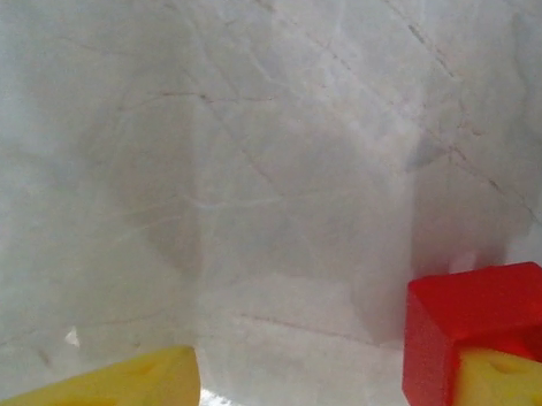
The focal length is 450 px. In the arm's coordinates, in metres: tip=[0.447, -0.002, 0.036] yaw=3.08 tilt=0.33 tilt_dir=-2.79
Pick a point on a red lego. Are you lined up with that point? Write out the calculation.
Red lego: pixel (517, 311)
Going straight down, the gripper lands at: (303, 330)
Gap right in the picture: about 0.038 m
Gap up in the picture: about 0.011 m
Picture right, in the arm's axes = (cos(yaw), sin(yaw)) = (cos(3.08), sin(3.08)) = (-0.998, 0.062)
Picture up, in the arm's axes = (-sin(yaw), cos(yaw)) = (-0.062, -0.998)
Move = gap right * picture right + gap up * picture up = 0.038 * (-0.998, 0.062) + 0.011 * (-0.062, -0.998) = (-0.039, -0.009) m
Target = tip + move = (0.447, -0.002) + (-0.039, -0.009) = (0.408, -0.011) m
Distance to move = sqrt((-0.039)^2 + (-0.009)^2) = 0.040 m
Lined up (within 0.02 m)? 0.040 >= 0.02, so no
